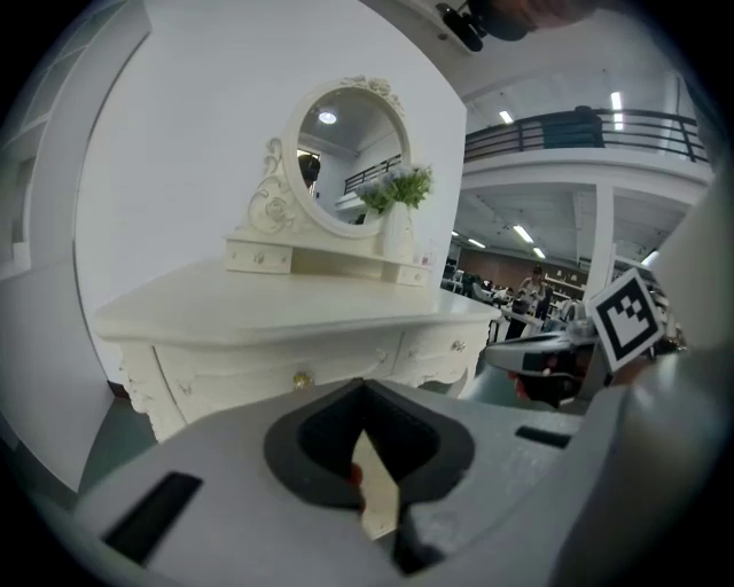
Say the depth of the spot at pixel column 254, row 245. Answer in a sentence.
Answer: The distance between the lens and the spot at pixel column 254, row 245 is 37.4 cm.
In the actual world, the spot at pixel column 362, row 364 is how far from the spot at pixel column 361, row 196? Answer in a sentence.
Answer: The actual distance between the spot at pixel column 362, row 364 and the spot at pixel column 361, row 196 is close to 59.5 cm.
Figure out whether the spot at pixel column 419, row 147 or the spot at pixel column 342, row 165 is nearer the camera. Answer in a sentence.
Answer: Between the spot at pixel column 342, row 165 and the spot at pixel column 419, row 147, the one more in the foreground is the spot at pixel column 342, row 165.
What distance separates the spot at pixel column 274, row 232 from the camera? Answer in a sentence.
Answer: The spot at pixel column 274, row 232 lies at roughly 48.4 cm from the camera.
